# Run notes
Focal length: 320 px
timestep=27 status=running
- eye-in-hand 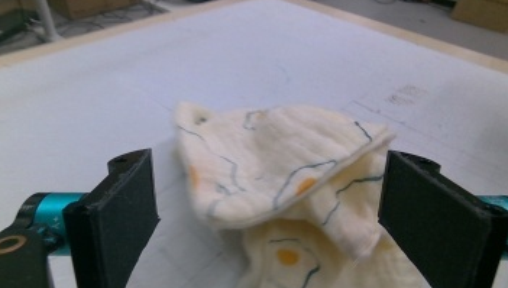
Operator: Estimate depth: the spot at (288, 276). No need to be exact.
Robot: 13 cm
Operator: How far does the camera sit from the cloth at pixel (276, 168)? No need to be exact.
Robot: 14 cm
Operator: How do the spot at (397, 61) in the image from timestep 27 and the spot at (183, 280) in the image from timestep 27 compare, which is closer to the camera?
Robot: the spot at (183, 280) in the image from timestep 27
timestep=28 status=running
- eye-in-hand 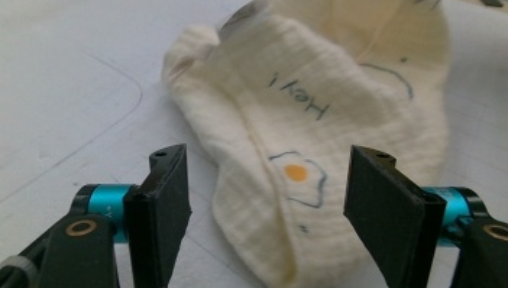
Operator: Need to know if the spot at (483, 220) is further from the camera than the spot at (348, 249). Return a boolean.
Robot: false
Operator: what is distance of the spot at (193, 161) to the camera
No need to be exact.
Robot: 17 cm
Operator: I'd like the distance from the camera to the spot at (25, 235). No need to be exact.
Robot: 13 cm
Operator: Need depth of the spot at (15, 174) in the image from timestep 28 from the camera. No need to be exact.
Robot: 15 cm
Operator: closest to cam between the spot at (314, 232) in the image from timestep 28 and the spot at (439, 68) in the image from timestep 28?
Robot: the spot at (314, 232) in the image from timestep 28
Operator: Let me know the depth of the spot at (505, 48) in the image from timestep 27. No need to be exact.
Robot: 226 cm
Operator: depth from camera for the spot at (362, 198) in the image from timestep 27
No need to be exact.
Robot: 13 cm
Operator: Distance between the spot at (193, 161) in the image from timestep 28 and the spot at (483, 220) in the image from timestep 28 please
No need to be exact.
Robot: 13 cm
